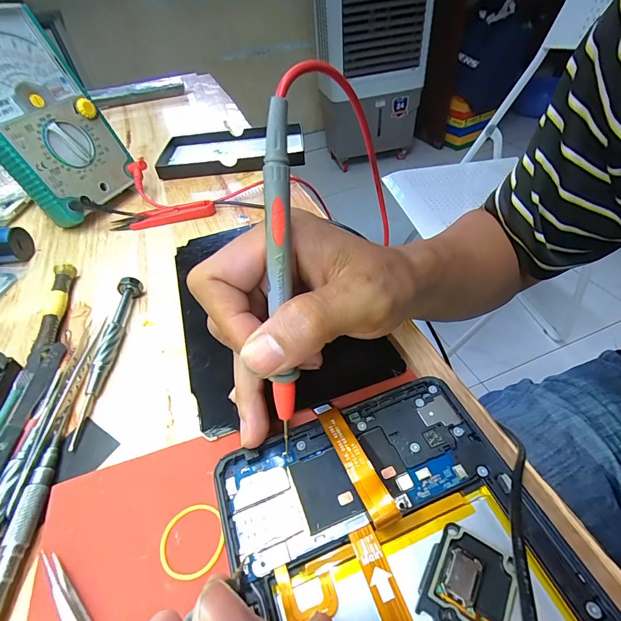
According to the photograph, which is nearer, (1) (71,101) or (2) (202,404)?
(2) (202,404)

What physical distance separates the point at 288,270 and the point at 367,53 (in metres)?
1.89

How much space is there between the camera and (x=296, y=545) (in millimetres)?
145

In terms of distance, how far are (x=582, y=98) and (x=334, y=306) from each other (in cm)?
24.3

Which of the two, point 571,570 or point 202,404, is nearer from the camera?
point 571,570

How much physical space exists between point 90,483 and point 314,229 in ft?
0.54

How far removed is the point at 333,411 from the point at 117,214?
1.025 feet

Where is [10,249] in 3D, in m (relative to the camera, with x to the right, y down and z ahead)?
(-0.266, -0.054, 0.316)

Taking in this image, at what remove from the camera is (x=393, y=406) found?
0.600 feet

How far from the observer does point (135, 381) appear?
22.6 cm

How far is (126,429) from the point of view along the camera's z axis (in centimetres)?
20.1

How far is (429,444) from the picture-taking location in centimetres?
16.9

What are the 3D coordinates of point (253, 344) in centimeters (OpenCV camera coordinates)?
(-2.2, 1.3, 13.8)

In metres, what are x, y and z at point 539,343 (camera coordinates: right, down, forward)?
(0.721, 0.103, 1.123)

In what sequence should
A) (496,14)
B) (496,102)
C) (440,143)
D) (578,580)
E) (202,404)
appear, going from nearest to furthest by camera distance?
(578,580) < (202,404) < (496,14) < (496,102) < (440,143)

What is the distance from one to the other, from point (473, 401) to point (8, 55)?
1.513 ft

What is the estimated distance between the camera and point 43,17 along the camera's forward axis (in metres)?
1.42

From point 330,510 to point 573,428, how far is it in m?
0.25

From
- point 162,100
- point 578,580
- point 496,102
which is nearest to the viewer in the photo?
point 578,580

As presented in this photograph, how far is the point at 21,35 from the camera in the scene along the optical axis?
31.5 cm

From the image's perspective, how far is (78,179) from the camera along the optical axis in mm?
348

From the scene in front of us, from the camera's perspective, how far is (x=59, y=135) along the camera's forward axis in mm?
336

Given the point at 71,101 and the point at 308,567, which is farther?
the point at 71,101
